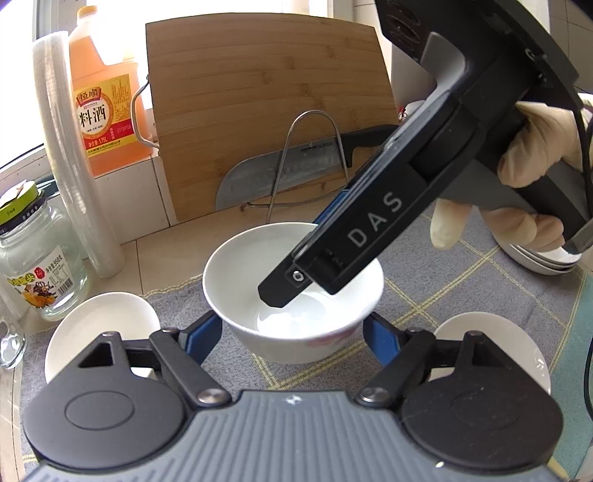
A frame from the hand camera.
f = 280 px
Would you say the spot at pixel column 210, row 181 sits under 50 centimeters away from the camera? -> Yes.
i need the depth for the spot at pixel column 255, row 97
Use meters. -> About 0.289 meters.
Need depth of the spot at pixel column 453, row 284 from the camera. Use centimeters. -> About 27.0 centimeters.
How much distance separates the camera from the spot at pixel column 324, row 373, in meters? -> About 0.201 meters.
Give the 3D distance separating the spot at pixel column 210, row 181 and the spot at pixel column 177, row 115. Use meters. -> About 0.086 meters.
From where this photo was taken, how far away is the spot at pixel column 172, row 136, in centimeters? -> About 25.9 centimeters.
